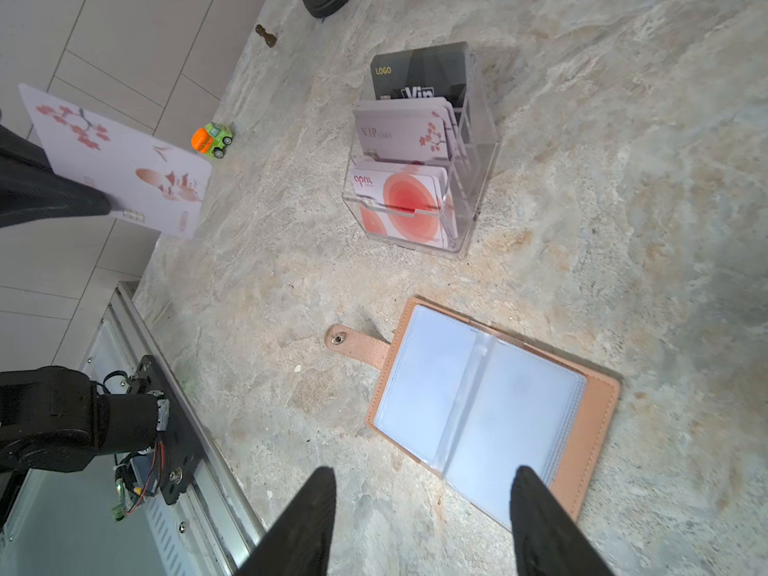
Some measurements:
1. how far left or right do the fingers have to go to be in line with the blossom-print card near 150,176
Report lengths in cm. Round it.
14 cm to the left, more or less.
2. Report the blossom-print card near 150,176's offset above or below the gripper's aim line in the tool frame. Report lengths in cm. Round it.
I'd say 5 cm up.
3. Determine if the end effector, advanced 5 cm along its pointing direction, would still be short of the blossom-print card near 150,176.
yes
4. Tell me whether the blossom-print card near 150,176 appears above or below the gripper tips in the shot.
In the shot, the blossom-print card near 150,176 is above the gripper tips.
